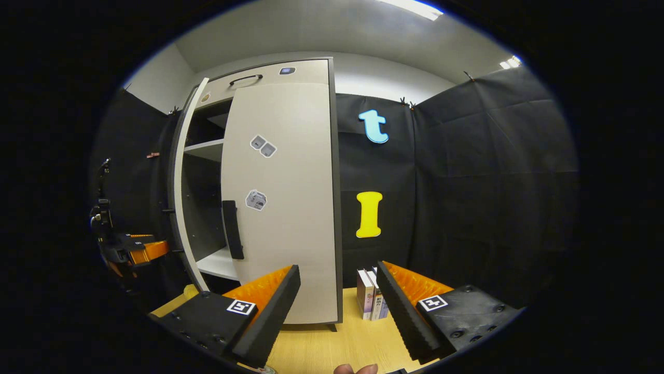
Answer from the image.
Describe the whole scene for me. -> A light-coloured cabinet with a partly open front stands against black fabric, with shelves visible inside. To its right, a blue letter t and a yellow letter I hang on the fabric above a few upright books. Two black and orange gripper fingers reach in from the bottom over a wooden surface, and another black and orange device is at the left.
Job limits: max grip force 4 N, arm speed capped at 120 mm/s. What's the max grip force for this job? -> The max grip force is 4 N.
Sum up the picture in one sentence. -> A wide-angle gripper view shows a pale cabinet in front of black drapes, with two colourful letters and some books off to the right.
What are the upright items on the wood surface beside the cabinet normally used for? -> Reading
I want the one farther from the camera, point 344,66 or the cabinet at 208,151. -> point 344,66
